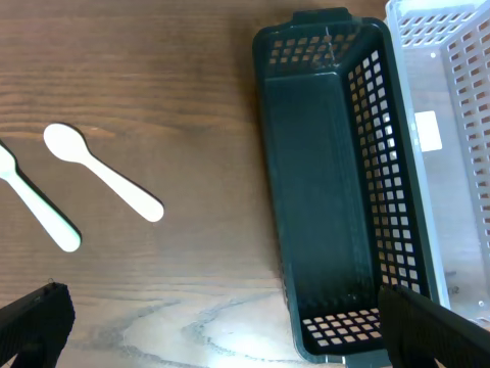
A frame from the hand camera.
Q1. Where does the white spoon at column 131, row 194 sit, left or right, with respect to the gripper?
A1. left

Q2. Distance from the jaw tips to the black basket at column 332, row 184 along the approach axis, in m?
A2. 0.261

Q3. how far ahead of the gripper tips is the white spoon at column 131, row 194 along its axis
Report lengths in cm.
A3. 24.7

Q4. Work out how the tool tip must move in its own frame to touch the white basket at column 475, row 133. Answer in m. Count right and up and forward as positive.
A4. (0.280, -0.037, 0.281)

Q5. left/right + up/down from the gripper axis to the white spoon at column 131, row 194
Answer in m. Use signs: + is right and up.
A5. (-0.098, -0.096)

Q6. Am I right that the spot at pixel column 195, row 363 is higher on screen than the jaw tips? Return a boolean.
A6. False

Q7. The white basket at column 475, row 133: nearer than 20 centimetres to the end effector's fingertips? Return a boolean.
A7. False

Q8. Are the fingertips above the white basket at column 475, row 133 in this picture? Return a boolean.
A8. False

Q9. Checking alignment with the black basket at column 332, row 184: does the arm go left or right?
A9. right

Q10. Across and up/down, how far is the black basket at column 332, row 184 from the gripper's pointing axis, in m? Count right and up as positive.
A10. (0.123, -0.090)

